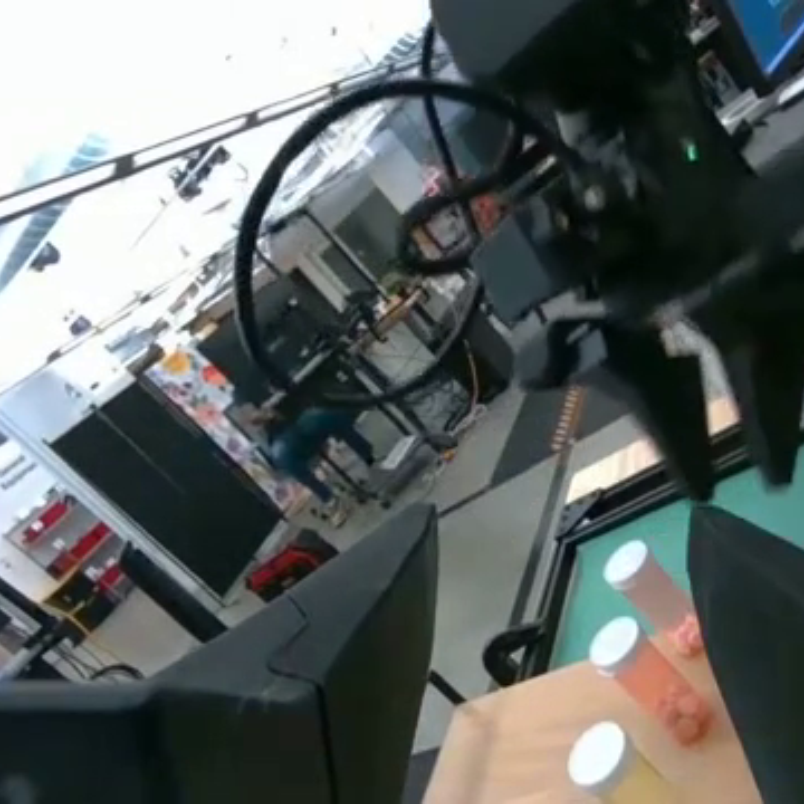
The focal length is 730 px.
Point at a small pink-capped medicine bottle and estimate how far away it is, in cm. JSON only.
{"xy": [624, 657], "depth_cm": 31.3}
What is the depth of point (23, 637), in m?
2.83
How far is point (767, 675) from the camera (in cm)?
8.2
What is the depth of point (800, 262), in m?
0.25
